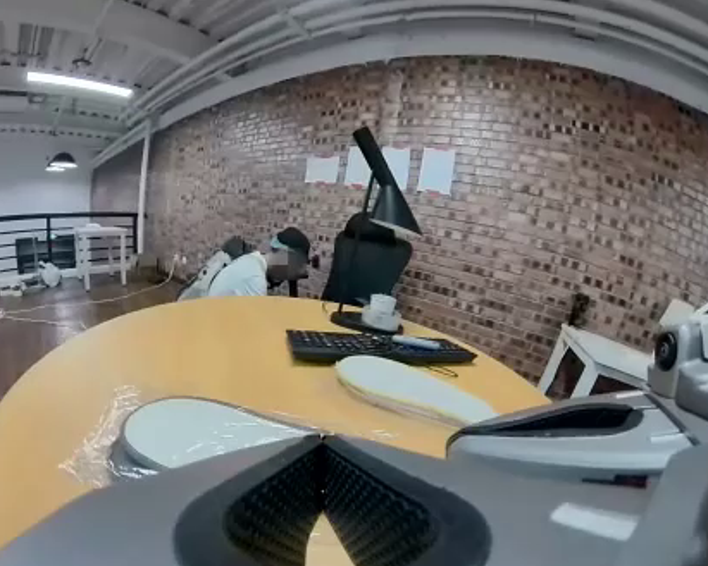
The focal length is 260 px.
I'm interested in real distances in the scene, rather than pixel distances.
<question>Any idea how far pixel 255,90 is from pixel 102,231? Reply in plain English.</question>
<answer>About 2.46 meters, straight-line.</answer>
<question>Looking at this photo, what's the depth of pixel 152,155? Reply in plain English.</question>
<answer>I'd estimate 3.32 meters.</answer>
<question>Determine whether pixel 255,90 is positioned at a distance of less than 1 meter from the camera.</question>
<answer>No.</answer>
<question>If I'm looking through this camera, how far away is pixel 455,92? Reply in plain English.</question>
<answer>Somewhere near 1.56 meters.</answer>
